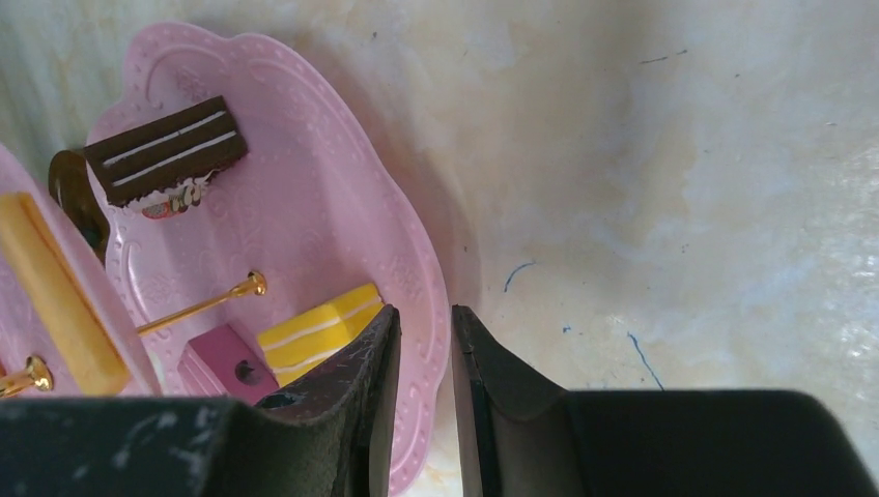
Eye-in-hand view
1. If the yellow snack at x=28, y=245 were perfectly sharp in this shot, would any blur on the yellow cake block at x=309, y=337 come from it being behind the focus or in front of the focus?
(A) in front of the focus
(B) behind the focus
(B) behind the focus
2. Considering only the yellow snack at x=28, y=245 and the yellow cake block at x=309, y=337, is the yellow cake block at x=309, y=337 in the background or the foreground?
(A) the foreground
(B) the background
(B) the background
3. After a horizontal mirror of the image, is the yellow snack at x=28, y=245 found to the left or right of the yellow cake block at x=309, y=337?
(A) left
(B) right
(B) right
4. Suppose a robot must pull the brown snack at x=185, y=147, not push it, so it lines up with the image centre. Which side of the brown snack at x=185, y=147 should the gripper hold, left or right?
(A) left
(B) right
(B) right
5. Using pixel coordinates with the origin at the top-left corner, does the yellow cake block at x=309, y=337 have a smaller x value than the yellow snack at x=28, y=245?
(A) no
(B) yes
(A) no
